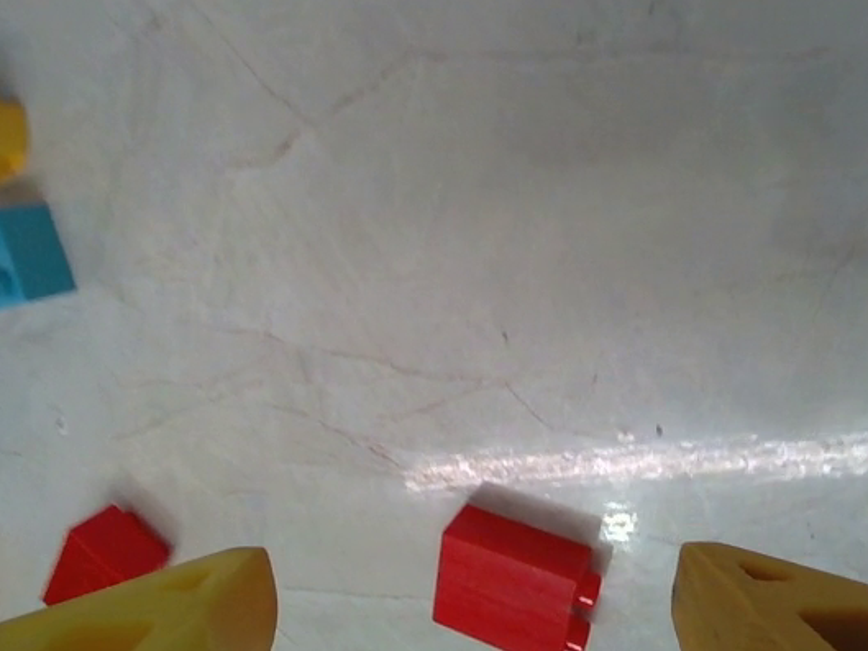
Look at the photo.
Query: Distance from the end of the fingers to the small blue brick near column 7, row 258, please.
Result: My estimate: 20.0 cm.
Query: Distance from the end of the fingers to the red lego near column 519, row 589, please.
Result: My estimate: 8.3 cm.
